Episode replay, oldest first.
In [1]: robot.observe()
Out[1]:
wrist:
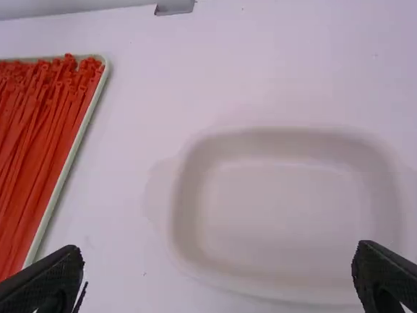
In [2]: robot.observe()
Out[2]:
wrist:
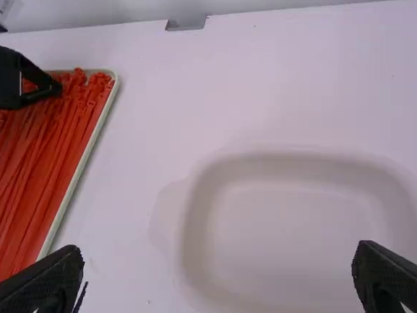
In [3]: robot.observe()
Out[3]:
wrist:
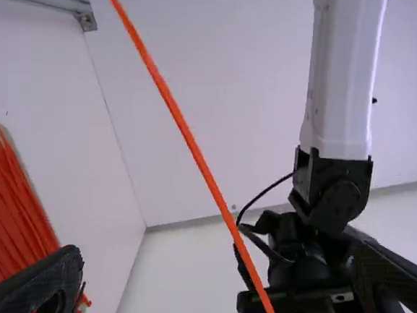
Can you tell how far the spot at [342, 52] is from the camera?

0.245 m

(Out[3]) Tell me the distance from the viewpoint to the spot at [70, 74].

0.630 m

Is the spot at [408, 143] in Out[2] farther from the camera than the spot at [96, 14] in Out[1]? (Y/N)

N

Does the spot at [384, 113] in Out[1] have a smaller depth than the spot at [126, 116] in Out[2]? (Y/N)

Y

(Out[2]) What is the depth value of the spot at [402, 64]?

0.316 m

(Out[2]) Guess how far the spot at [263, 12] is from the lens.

0.419 m

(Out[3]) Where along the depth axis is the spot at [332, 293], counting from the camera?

0.213 m

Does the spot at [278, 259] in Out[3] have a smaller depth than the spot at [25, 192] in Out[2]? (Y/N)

Y

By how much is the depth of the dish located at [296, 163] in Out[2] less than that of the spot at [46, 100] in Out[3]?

0.269 m

